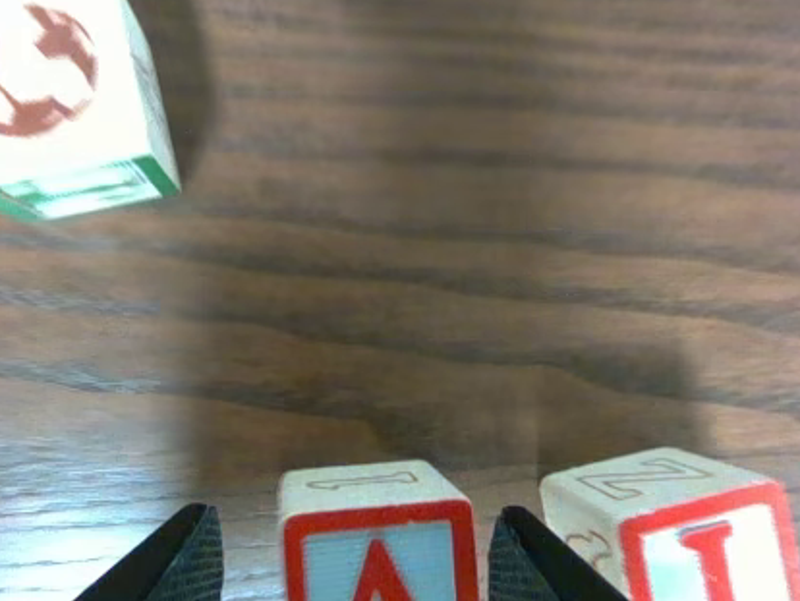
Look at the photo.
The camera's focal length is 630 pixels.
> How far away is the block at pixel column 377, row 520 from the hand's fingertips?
0.2 in
